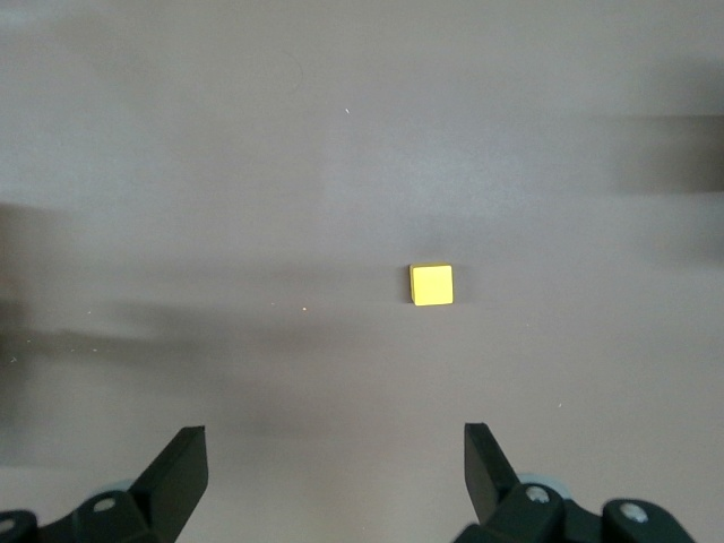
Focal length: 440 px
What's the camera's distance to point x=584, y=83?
about 22.4 inches
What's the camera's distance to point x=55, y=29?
about 22.7 inches
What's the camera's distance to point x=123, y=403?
about 25.2 inches
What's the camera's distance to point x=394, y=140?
about 23.1 inches
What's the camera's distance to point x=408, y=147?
about 23.1 inches
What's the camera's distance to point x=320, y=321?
about 24.3 inches
